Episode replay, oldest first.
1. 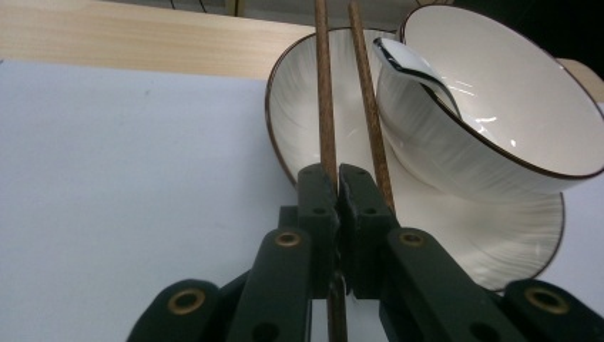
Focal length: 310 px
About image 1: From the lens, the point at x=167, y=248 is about 14 cm away.
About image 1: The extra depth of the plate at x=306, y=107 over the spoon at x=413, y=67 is 9 cm.
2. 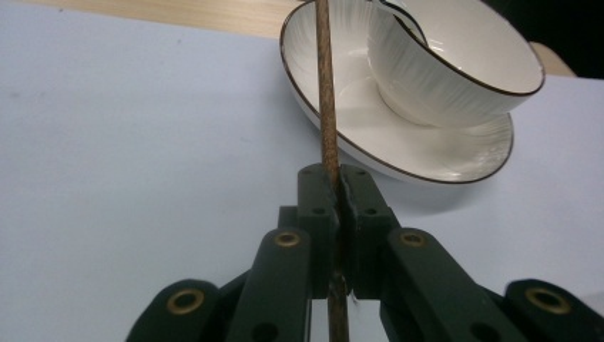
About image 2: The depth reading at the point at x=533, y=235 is 22 cm.
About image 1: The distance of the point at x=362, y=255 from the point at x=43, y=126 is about 17 cm.
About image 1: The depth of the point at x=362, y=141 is 19 cm.
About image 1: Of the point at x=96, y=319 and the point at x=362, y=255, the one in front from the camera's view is the point at x=362, y=255.
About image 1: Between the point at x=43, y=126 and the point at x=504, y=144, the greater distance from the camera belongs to the point at x=504, y=144.
